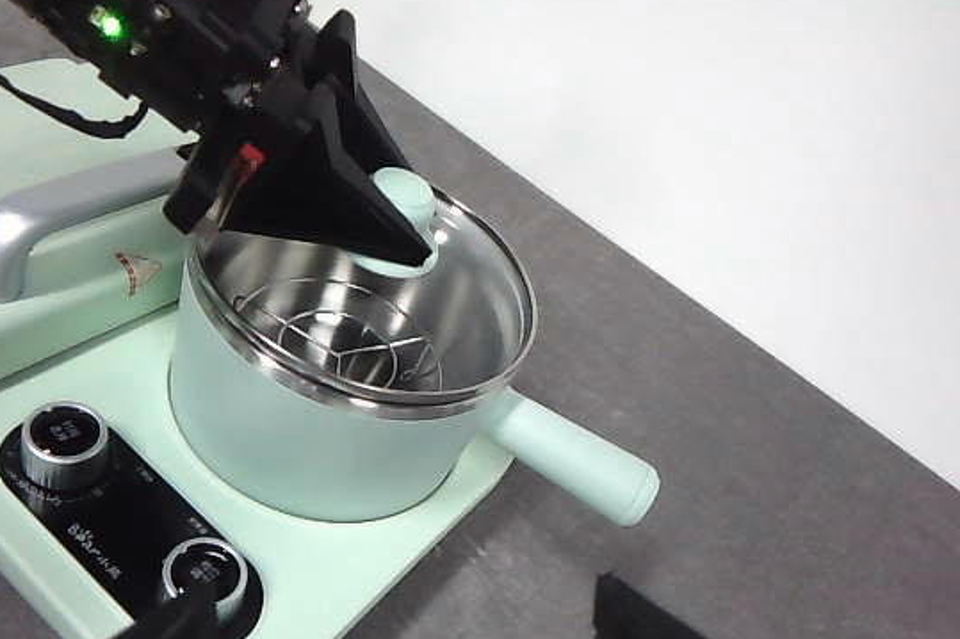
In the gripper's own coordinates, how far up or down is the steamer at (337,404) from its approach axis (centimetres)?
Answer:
down 3.7 centimetres
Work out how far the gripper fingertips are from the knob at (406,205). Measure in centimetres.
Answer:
22.4 centimetres
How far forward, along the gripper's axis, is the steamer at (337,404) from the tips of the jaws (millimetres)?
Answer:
183 millimetres
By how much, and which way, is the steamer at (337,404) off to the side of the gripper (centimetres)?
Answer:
left 2.6 centimetres
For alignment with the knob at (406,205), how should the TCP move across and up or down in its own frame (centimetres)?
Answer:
right 0.1 centimetres, then up 3.3 centimetres
